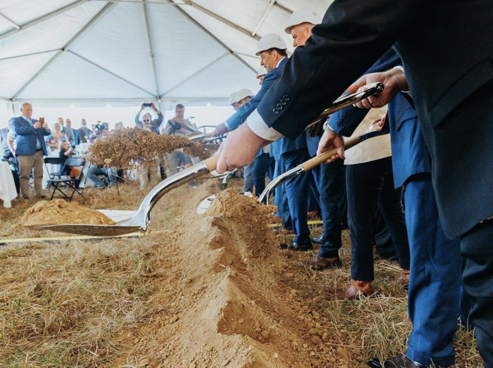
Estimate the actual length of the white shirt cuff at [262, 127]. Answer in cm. Roughly 9cm
